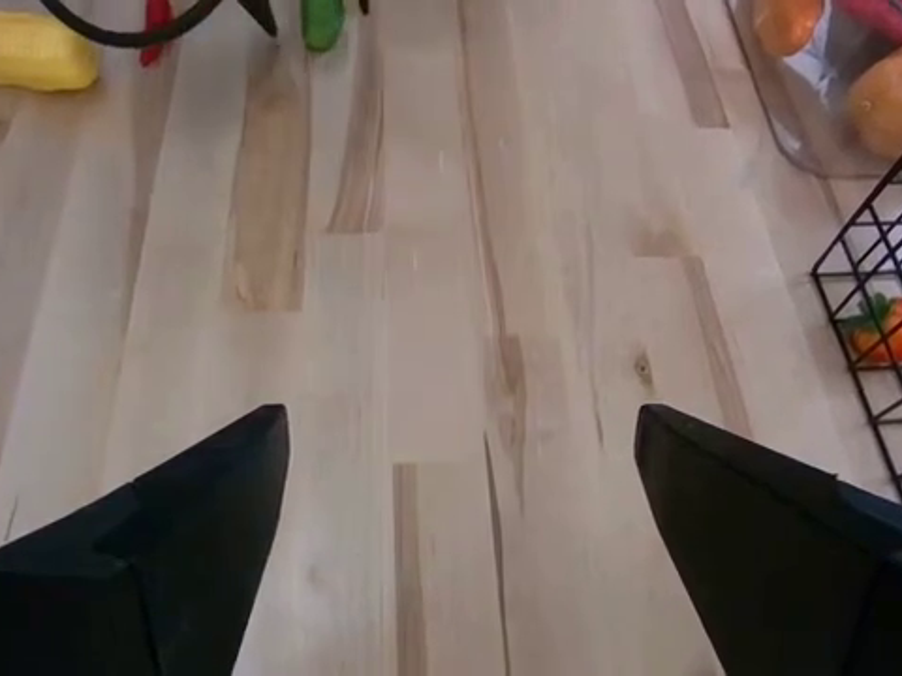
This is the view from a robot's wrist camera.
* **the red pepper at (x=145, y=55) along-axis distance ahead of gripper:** 32.8 centimeters
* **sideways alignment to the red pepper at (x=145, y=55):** left by 18.5 centimeters
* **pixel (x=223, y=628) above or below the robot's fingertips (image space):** below
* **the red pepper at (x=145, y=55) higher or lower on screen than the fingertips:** higher
